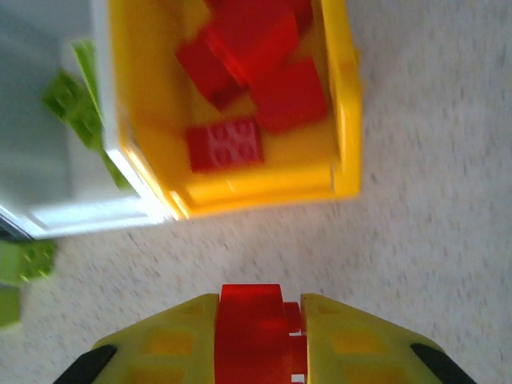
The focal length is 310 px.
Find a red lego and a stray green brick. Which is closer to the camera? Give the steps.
Red lego: at (290, 100), depth ≈ 18.6 cm
Stray green brick: at (26, 262), depth ≈ 24.5 cm
Depths: 18.6 < 24.5
Closer: red lego
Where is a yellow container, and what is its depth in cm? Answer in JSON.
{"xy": [312, 162], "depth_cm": 17.4}
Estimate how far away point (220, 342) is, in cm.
6.5
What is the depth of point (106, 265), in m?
0.256
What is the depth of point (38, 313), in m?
0.273
